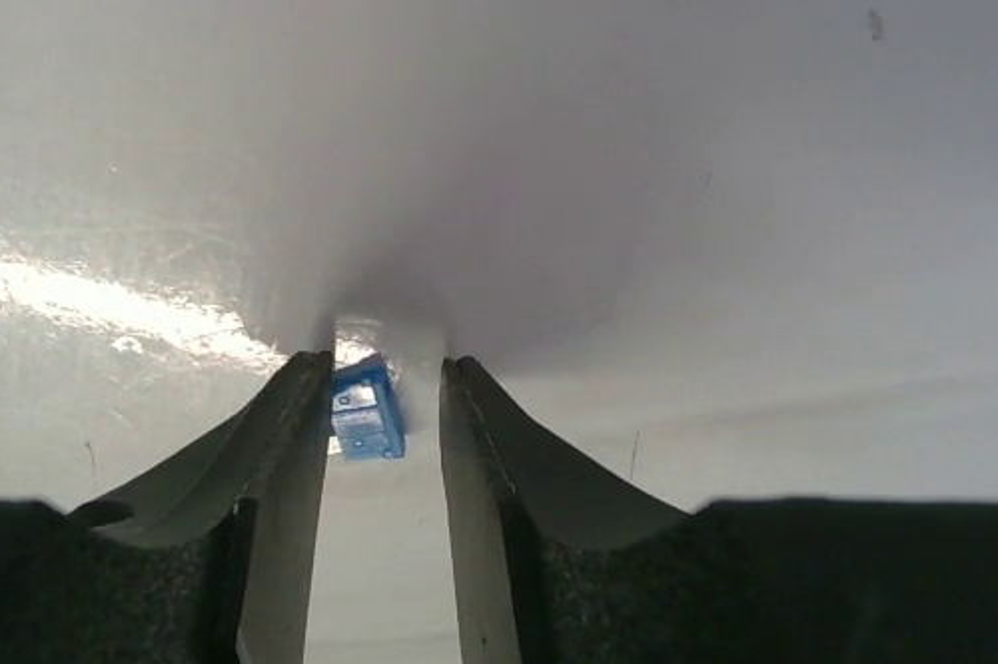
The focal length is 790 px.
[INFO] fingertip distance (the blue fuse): 1.4 cm
